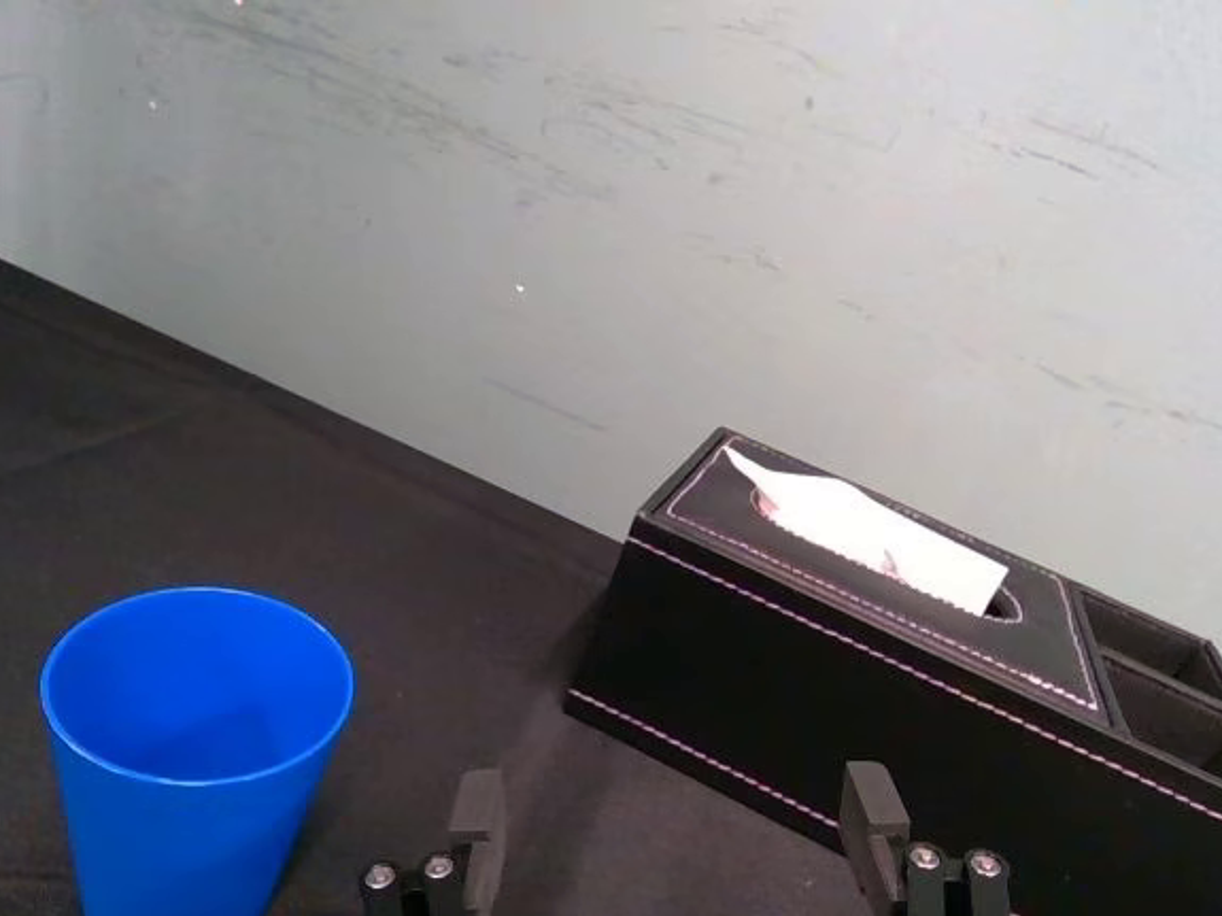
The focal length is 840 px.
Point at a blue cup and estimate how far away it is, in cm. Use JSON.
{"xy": [194, 702], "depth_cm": 22.3}
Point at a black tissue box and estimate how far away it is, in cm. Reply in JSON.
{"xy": [1063, 732], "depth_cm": 26.9}
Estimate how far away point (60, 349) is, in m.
0.46
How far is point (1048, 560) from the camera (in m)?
0.65
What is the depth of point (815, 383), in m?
0.66
